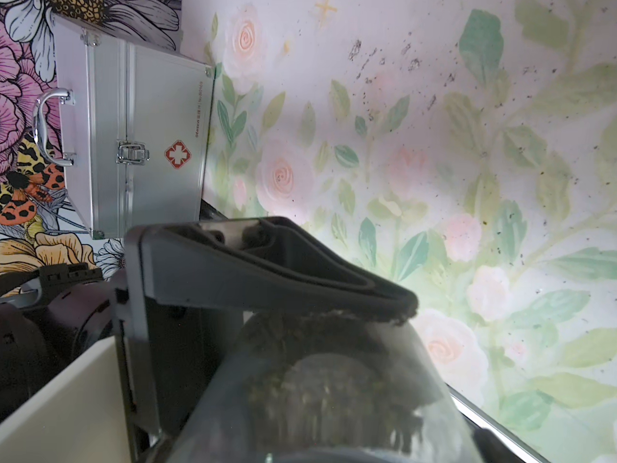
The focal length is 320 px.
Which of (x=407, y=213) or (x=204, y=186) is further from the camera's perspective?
(x=204, y=186)

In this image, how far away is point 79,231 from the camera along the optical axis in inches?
24.46

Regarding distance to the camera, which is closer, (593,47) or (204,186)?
(593,47)

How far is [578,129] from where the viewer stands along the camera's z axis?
0.22m

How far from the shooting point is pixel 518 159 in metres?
0.24

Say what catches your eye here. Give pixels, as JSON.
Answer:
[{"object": "tea leaves", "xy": [320, 359]}]

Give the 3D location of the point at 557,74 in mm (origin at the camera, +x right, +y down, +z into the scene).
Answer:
(172, -100, 222)

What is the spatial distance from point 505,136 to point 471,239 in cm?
7.8

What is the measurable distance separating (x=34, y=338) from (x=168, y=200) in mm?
390

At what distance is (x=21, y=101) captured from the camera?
51.2 centimetres

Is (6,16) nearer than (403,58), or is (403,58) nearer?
(403,58)

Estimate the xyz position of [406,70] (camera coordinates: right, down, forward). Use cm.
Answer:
(8.9, -13.2, 29.5)

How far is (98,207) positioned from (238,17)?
0.998 feet

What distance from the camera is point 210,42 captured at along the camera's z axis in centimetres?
49.5

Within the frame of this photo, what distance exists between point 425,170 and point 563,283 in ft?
0.45

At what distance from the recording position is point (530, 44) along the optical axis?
23.2 centimetres

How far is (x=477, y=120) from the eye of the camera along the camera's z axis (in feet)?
0.85

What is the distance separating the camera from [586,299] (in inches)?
8.56
